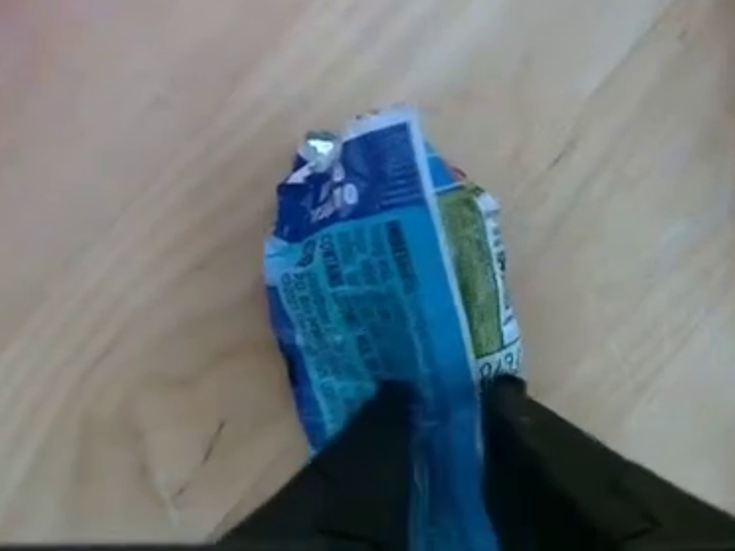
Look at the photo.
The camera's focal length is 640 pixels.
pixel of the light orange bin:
Light orange bin not found
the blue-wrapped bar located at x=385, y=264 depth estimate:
94 mm
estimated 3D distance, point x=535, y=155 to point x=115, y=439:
88 mm
